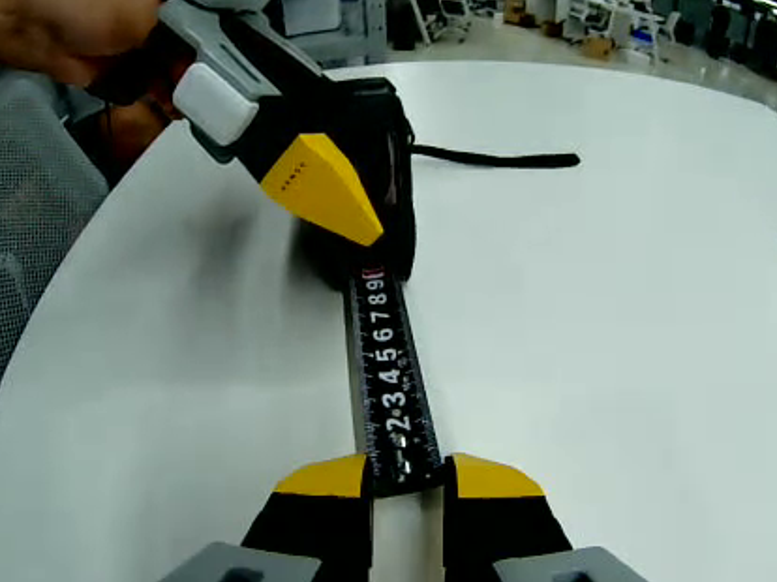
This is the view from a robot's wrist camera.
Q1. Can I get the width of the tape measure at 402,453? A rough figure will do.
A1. 2 cm

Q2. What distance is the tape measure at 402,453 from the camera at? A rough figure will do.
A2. 11 cm

